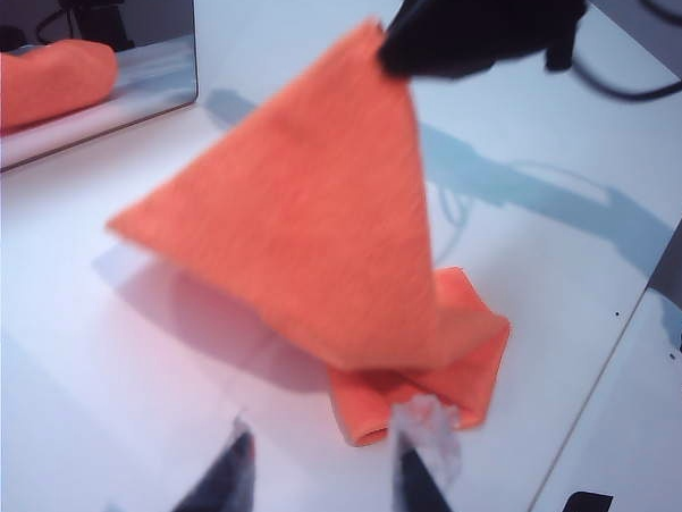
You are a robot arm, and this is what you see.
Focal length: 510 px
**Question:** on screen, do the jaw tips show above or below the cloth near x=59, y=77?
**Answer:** The jaw tips appear below the cloth near x=59, y=77 in the picture.

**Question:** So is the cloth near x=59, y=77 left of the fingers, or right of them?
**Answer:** Confirmed: left.

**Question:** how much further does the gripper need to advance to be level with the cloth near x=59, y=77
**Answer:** Something like 0.223 meters.

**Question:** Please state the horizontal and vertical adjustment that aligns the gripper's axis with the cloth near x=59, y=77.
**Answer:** You'd move 0.162 meters left and 0.025 meters up.

